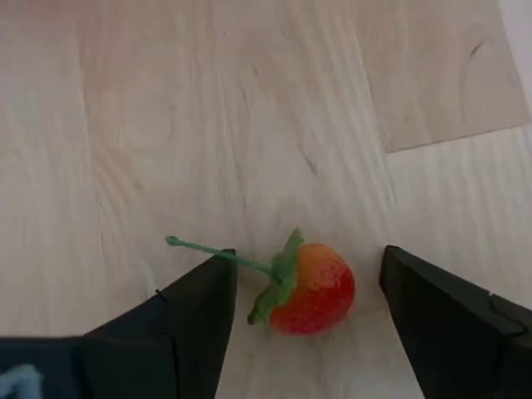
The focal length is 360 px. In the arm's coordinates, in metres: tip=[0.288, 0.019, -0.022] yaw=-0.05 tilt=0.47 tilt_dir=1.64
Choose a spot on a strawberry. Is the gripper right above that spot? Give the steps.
Strawberry: at (304, 300)
Going straight down, the gripper lands at: (310, 262)
Error right in the picture: about -0.003 m
Error up in the picture: about -0.009 m
Picture right, in the arm's axes = (cos(yaw), sin(yaw)) = (cos(-0.05), sin(-0.05)) = (0.999, -0.050)
Picture up, in the arm's axes = (-sin(yaw), cos(yaw)) = (0.050, 0.999)
Move = error right * picture right + error up * picture up = -0.003 * (0.999, -0.050) + (-0.009) * (0.050, 0.999) = (-0.003, -0.009) m
Target = tip + move = (0.288, 0.019) + (-0.003, -0.009) = (0.285, 0.010) m
Length of the move = sqrt((-0.003)^2 + (-0.009)^2) = 0.009 m
Lined up (within 0.02 m)? 0.009 < 0.02, so yes
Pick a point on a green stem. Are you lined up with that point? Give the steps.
Green stem: at (174, 242)
Going straight down, the gripper lands at: (310, 262)
Error right in the picture: about -0.040 m
Error up in the picture: about 0.006 m
Picture right, in the arm's axes = (cos(yaw), sin(yaw)) = (cos(-0.05), sin(-0.05)) = (0.999, -0.050)
Picture up, in the arm's axes = (-sin(yaw), cos(yaw)) = (0.050, 0.999)
Move = error right * picture right + error up * picture up = -0.040 * (0.999, -0.050) + 0.006 * (0.050, 0.999) = (-0.040, 0.008) m
Target = tip + move = (0.288, 0.019) + (-0.040, 0.008) = (0.248, 0.027) m
Length of the move = sqrt((-0.040)^2 + 0.008^2) = 0.041 m
Lined up (within 0.02 m)? 0.041 >= 0.02, so no
